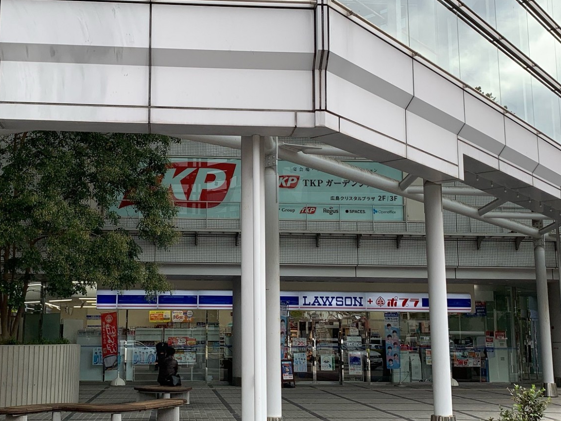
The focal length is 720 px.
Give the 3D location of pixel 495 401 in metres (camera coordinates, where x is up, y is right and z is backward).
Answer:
(-5.21, 5.83, -20.07)

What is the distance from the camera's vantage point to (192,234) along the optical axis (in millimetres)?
22037

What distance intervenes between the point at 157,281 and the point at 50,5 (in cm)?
914

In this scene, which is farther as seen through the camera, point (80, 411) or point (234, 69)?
point (80, 411)

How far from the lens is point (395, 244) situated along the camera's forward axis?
23.8 m

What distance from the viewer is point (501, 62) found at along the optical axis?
14628mm

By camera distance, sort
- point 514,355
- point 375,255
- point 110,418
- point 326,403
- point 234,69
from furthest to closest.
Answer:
1. point 514,355
2. point 375,255
3. point 326,403
4. point 110,418
5. point 234,69

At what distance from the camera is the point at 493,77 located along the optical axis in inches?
555

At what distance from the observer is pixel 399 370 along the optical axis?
26.2 meters

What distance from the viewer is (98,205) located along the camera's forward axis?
1608 centimetres

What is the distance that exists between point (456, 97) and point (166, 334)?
593 inches

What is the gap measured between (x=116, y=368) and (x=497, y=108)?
15.5 m

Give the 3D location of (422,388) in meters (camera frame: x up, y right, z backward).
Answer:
(-6.03, 4.79, -24.76)

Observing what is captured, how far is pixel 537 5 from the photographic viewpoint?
16.7m

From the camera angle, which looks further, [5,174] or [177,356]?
[177,356]

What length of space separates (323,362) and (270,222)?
14.3 metres

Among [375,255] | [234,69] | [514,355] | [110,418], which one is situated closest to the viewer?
[234,69]

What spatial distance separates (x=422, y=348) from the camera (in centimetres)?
2657

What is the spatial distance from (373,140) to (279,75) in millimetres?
1708

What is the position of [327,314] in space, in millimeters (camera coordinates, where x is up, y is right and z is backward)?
(-3714, 1639, -25753)

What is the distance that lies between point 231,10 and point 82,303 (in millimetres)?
16952

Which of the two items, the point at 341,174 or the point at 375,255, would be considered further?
the point at 375,255

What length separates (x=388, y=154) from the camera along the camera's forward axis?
1038 centimetres
